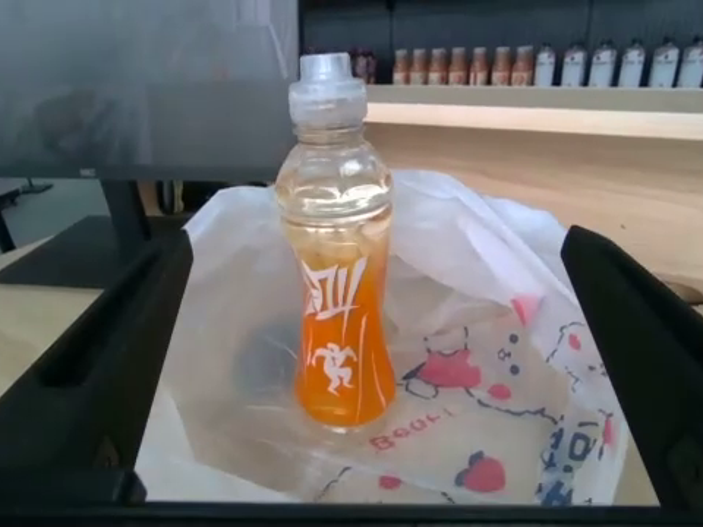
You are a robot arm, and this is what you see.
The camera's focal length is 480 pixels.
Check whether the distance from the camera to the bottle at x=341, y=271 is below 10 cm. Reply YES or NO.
NO.
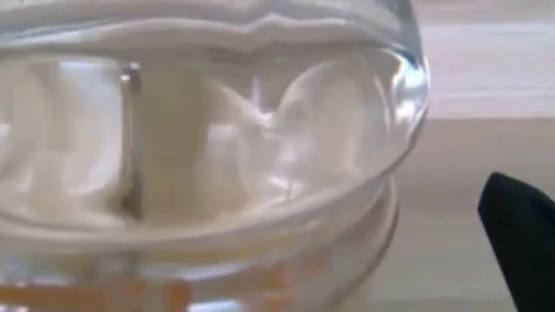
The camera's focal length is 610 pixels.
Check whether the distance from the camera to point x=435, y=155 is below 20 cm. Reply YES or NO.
NO.
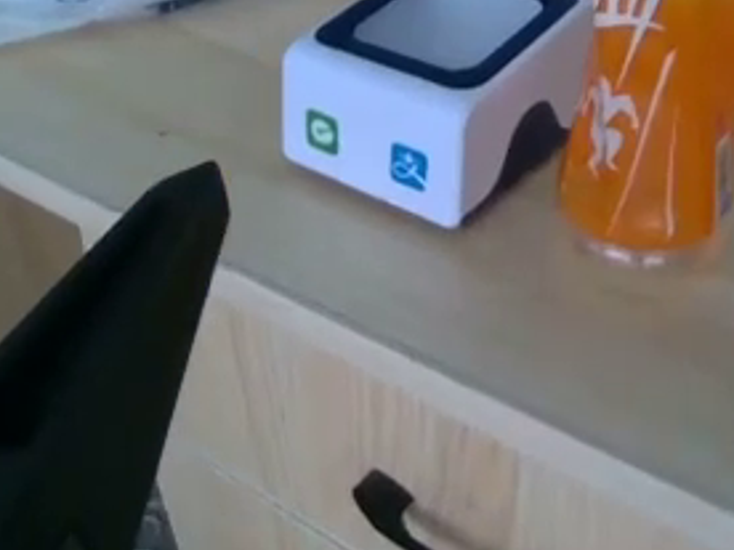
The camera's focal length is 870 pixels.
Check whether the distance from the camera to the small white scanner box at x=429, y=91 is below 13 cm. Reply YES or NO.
NO.
